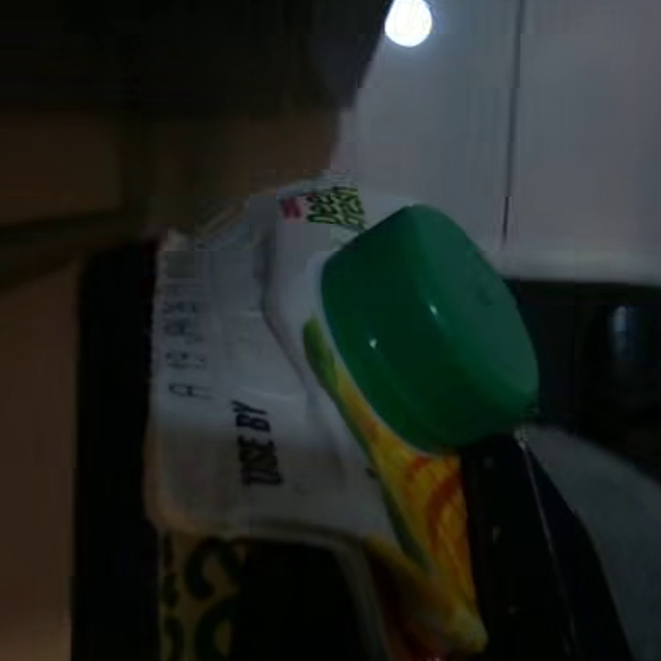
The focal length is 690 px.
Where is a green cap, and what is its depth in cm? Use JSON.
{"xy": [431, 336], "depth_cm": 7.8}
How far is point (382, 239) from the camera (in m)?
0.087
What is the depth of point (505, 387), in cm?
8.1
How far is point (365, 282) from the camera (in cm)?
8.6
